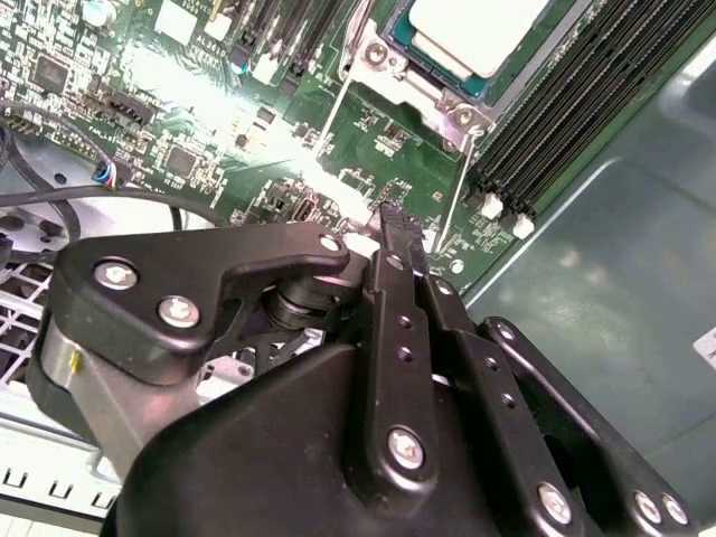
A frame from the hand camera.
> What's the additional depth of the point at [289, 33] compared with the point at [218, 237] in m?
0.079
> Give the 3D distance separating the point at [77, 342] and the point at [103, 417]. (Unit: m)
0.012
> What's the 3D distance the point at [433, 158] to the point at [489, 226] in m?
0.049
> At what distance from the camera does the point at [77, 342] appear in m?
0.068
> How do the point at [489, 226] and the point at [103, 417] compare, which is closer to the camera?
point at [103, 417]
